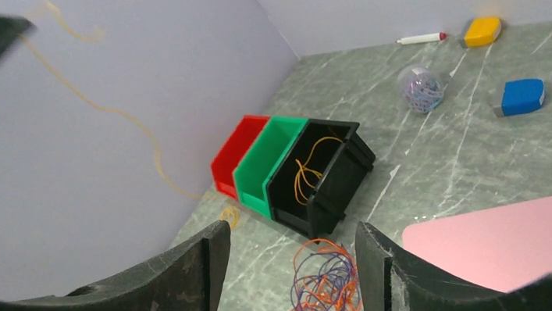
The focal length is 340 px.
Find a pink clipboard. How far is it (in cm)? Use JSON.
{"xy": [502, 245], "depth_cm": 35.6}
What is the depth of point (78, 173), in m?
0.713
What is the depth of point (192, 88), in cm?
81.8
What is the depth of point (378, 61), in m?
0.694
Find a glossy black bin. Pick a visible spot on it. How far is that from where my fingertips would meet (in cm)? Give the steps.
Where the fingertips would meet: at (292, 228), depth: about 14.9 cm
Glossy black bin: at (341, 159), depth: about 49.2 cm
Forward = object depth - fingertip depth = 49.2 - 14.9 = 34.3 cm
Right of the fingertips: about 5.8 cm
Down from the fingertips: about -5.7 cm
Total distance = sqrt(forward^2 + right^2 + down^2) = sqrt(34.3^2 + 5.8^2 + (-5.7)^2) = 35.3 cm
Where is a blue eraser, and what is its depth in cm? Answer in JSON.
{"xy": [521, 98], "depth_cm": 41.4}
